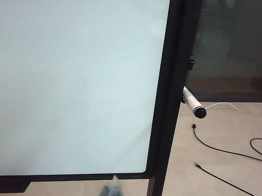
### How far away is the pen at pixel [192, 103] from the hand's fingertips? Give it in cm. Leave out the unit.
21.4

